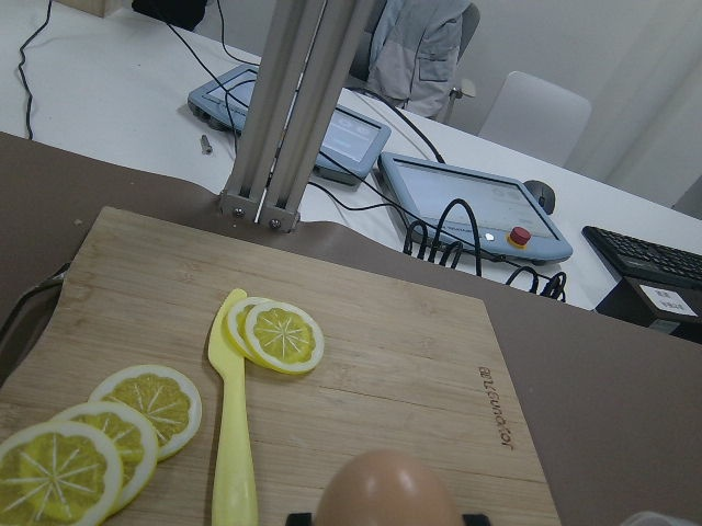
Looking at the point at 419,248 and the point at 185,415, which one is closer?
the point at 185,415

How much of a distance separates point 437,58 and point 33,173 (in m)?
1.931

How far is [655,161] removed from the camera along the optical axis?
208.2cm

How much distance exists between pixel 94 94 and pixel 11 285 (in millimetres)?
531

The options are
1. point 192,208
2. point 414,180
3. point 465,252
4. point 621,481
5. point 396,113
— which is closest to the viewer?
point 621,481

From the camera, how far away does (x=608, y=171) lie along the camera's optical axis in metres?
2.299

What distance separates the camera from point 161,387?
29.6 centimetres

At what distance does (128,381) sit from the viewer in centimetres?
29.1

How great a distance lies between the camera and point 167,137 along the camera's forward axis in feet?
2.426

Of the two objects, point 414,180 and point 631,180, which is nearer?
point 414,180

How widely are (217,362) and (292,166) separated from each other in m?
0.191

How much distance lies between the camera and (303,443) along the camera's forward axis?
0.306 meters

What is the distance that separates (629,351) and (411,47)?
1.831 metres

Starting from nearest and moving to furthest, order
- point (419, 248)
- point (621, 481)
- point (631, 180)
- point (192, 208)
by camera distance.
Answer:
1. point (621, 481)
2. point (192, 208)
3. point (419, 248)
4. point (631, 180)

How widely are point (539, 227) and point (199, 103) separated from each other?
1.937ft

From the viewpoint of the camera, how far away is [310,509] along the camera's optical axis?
27.9 centimetres

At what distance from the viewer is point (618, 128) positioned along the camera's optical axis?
2.274 m

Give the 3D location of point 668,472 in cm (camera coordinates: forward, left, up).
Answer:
(40.8, -25.5, -16.7)

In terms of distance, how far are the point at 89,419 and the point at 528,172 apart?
105.3 cm

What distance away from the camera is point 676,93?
2.041 metres

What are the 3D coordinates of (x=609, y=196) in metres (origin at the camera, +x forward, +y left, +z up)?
(1.200, -0.606, 0.163)

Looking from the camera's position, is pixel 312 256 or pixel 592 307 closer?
pixel 312 256

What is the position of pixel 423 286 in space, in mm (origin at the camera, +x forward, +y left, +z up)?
(468, -66, -19)
